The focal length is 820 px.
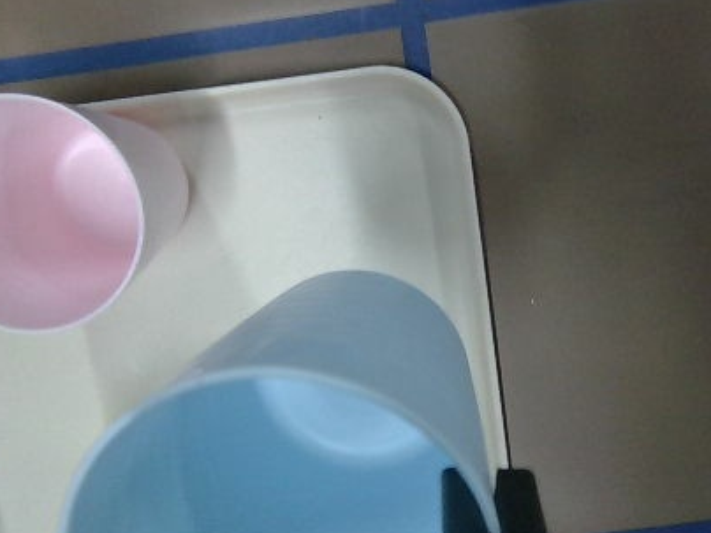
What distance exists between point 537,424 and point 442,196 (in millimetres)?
109

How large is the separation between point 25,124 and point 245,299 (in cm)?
11.1

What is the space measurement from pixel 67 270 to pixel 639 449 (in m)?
0.246

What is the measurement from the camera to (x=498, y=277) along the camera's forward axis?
34.1 cm

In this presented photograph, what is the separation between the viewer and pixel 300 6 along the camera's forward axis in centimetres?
32.6

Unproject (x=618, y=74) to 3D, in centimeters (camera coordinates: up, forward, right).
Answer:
(7.7, 31.8, 10.6)

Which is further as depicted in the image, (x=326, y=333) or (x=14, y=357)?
(x=14, y=357)

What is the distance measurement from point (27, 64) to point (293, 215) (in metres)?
0.123

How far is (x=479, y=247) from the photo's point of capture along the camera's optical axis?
33.5 centimetres

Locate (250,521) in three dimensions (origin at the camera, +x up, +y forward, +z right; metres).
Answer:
(-0.058, 0.193, -0.024)

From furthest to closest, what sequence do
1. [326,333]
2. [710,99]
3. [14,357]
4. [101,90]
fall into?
1. [14,357]
2. [101,90]
3. [710,99]
4. [326,333]

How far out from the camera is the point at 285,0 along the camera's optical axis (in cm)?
32.6

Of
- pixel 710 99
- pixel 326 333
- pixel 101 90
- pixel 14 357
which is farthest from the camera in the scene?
pixel 14 357

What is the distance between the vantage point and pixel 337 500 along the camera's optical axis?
205mm

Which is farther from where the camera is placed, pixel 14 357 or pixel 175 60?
pixel 14 357

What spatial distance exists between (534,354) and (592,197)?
7.2 centimetres

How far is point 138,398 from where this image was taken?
1.205ft

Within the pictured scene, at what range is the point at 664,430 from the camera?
0.347 metres

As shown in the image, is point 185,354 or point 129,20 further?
point 185,354

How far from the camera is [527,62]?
0.321 metres

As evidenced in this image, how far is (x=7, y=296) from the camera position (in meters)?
0.292

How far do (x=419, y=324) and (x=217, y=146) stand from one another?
0.571 ft

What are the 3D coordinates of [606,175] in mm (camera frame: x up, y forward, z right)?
(38, 327, 103)
